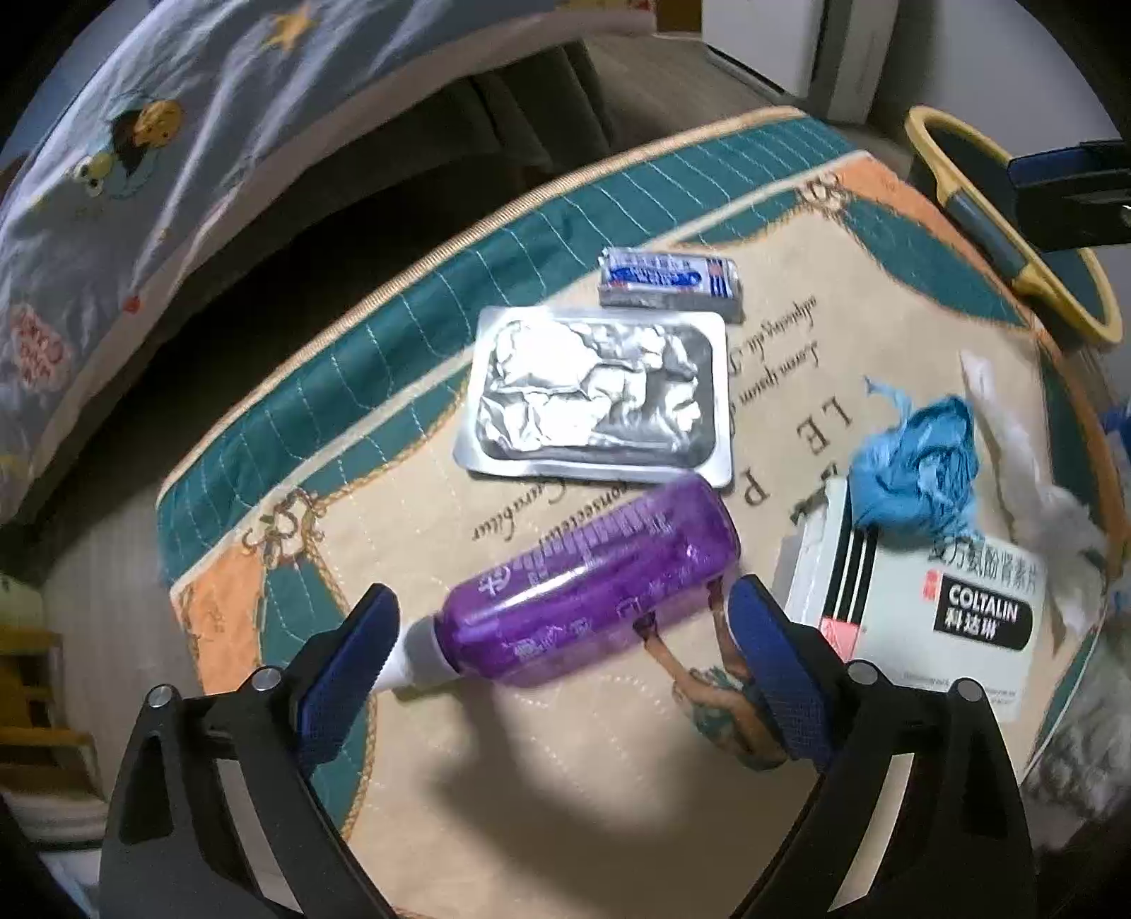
Q: If the purple bottle at (594,587) should be pushed toward the crumpled blue glove, do the fingers go on its right or left side in the camera image?
A: Left
Q: When passing the crumpled blue glove over to the small blue-and-white packet at (672,283), does the object travel leftward in the photo?
A: Yes
Q: Is it a mistake to try to cover the silver blister pack with a cloth cut exactly to the outline of the small blue-and-white packet at (672,283)?
A: Yes
Q: Which of the small blue-and-white packet at (672,283) or the crumpled blue glove leaves more empty space between itself and the top of the image?
A: The crumpled blue glove
